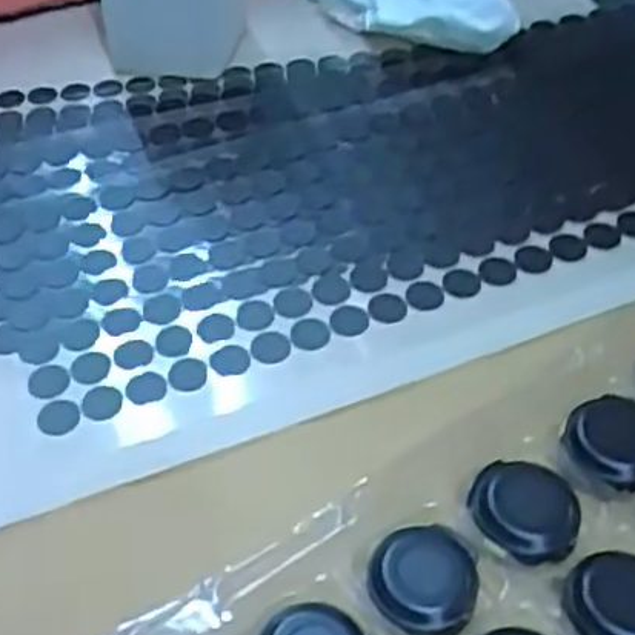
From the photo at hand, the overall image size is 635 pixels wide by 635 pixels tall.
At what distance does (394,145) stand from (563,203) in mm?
73

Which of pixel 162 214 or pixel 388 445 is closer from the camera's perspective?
pixel 388 445

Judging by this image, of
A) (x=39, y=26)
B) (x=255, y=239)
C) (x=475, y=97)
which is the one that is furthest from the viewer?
(x=39, y=26)

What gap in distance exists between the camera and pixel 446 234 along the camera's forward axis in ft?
1.217

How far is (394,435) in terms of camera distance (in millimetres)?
302

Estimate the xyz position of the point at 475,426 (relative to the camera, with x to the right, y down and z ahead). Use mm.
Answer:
(49, 33, 300)

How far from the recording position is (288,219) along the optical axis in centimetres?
37.8

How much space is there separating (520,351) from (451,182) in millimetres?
90

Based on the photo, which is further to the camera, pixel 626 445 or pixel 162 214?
pixel 162 214

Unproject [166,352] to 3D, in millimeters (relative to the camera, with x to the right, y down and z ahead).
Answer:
(-52, 12, 335)

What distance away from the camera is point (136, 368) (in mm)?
329

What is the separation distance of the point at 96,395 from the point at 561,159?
0.692 ft

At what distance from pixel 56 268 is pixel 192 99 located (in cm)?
11.7

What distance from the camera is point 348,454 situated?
0.298 m

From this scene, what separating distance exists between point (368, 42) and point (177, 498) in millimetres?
257

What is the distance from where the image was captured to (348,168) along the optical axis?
397 millimetres

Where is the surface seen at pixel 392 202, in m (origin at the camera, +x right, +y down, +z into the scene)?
(0.029, -0.045, 0.378)

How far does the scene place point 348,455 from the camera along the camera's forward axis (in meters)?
0.298

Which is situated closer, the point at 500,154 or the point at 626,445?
the point at 626,445

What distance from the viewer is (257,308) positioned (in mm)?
349

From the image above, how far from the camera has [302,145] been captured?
407 millimetres

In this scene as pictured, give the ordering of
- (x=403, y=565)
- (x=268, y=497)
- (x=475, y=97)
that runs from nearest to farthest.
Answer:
(x=403, y=565)
(x=268, y=497)
(x=475, y=97)

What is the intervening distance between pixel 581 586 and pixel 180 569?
111mm
